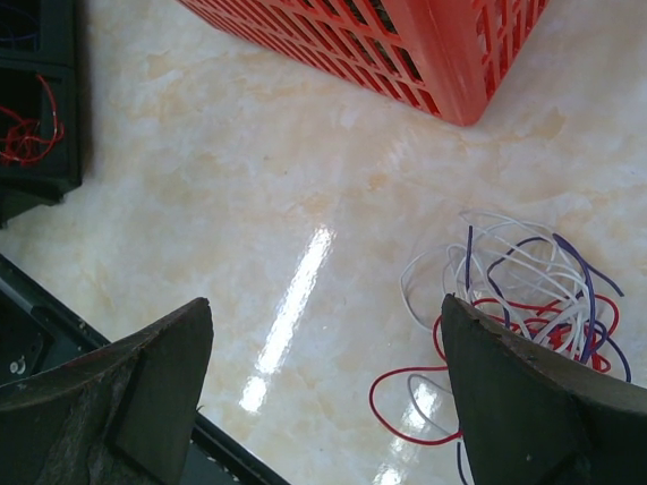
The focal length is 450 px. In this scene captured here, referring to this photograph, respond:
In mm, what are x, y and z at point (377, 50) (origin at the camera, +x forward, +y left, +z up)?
(215, -27, 93)

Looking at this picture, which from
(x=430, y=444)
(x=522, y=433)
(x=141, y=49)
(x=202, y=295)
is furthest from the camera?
(x=141, y=49)

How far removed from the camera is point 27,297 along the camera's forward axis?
1.453ft

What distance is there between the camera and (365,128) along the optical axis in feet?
1.040

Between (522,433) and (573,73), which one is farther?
(573,73)

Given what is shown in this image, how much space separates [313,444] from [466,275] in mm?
148

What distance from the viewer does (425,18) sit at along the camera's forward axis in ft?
0.511

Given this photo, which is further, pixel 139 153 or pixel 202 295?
pixel 139 153

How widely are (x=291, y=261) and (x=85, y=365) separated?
0.772ft

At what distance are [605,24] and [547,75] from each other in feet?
0.139

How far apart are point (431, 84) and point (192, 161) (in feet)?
0.772

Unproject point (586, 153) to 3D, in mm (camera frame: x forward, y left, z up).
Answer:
(251, -153, 52)

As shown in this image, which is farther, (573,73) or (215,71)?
(215,71)

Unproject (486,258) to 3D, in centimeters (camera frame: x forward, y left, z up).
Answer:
(26.5, -9.9, -1.0)

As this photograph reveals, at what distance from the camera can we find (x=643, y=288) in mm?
227

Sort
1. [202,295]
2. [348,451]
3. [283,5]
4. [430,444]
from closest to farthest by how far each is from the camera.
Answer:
1. [283,5]
2. [430,444]
3. [348,451]
4. [202,295]

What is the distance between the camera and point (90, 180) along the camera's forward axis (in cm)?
43.8

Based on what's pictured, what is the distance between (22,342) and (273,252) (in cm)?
28.1

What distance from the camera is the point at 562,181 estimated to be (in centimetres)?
25.4

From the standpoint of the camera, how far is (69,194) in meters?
0.448

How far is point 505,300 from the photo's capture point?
0.255m

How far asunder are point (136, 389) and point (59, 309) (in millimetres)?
399

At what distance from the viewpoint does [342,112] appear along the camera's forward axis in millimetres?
327
